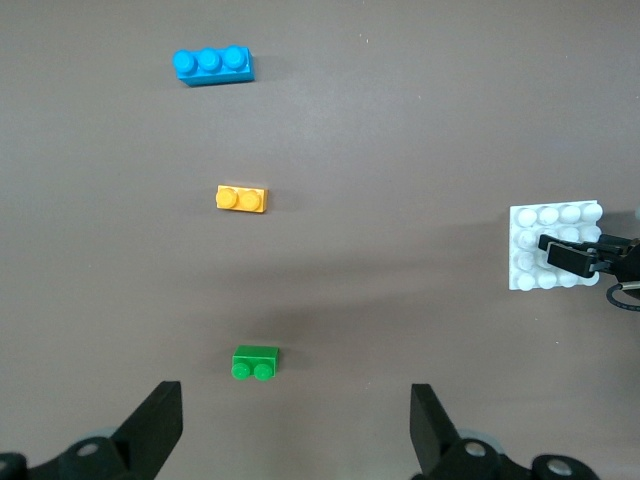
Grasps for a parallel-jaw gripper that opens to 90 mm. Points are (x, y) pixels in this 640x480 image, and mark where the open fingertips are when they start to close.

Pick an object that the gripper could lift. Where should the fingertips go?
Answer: [[243, 215], [245, 180]]

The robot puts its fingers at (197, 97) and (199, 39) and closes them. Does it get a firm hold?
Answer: Yes

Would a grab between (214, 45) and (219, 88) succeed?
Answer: Yes

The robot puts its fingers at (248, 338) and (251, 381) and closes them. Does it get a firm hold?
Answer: Yes

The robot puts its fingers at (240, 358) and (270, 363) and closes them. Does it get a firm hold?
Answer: No

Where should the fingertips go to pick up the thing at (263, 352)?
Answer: [[227, 357], [284, 365]]

